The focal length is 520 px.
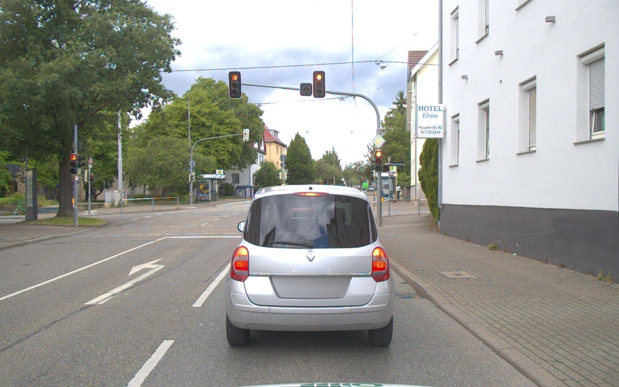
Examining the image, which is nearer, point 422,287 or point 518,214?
point 422,287

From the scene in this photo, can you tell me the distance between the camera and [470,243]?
1356 centimetres

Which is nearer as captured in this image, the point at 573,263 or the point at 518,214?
the point at 573,263

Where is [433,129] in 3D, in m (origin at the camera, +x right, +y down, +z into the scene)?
(3.66, -1.80, 16.04)

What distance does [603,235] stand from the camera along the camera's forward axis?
324 inches

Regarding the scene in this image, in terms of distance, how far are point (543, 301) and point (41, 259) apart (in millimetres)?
10859

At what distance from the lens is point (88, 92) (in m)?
21.9

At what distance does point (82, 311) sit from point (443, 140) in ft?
40.8

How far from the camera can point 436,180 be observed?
667 inches

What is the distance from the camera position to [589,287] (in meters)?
7.49

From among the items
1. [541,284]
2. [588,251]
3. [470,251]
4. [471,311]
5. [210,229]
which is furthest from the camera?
[210,229]

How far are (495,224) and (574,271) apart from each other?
3681 millimetres

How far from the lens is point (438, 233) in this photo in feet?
54.8

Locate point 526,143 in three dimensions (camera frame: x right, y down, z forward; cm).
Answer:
(452, -94, 1108)

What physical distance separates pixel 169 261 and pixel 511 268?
6.94 meters

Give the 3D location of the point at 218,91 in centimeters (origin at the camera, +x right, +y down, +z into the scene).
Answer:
(-1254, -1225, 6768)

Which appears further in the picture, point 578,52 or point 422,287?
point 578,52

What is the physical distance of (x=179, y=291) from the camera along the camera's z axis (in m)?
7.86

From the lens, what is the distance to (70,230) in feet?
67.3

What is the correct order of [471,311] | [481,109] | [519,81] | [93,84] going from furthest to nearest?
1. [93,84]
2. [481,109]
3. [519,81]
4. [471,311]

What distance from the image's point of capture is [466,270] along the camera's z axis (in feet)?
30.3

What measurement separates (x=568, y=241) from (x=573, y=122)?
200cm

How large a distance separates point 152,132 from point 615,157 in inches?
2377
